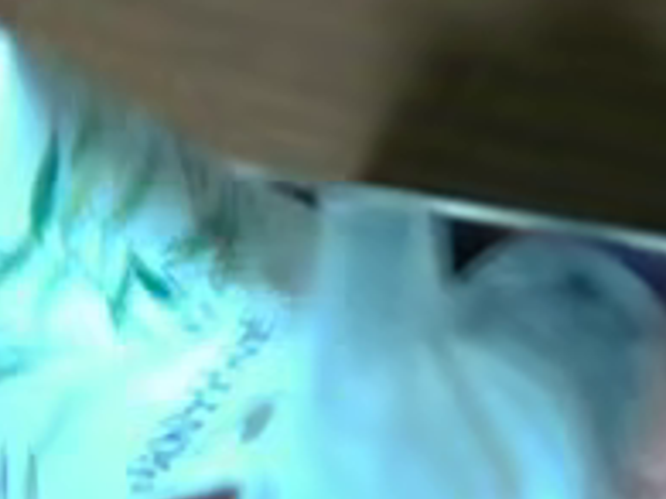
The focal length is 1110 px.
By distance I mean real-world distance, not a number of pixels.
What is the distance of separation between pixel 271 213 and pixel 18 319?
4.5 centimetres

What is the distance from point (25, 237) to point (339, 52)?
0.21 m

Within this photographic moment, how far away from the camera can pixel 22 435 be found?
5.58 inches

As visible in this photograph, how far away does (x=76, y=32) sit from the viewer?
0.35 meters

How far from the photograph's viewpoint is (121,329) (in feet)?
0.47

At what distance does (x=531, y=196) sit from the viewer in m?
0.30

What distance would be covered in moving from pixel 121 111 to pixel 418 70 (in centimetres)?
18.8

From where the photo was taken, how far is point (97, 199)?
12.6 cm

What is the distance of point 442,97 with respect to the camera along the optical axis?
1.006ft

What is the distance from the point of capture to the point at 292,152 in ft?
1.06

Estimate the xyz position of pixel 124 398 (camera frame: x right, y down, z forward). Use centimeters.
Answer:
(-2.6, 2.0, 15.1)

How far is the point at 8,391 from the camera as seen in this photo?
136mm

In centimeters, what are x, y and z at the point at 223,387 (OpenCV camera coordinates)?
(-1.5, 2.0, 16.4)

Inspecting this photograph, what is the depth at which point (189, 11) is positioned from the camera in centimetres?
33.7

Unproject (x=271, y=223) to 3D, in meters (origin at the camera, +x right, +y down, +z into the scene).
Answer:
(-0.008, -0.003, 0.163)

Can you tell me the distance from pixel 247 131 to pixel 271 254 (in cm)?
17.0
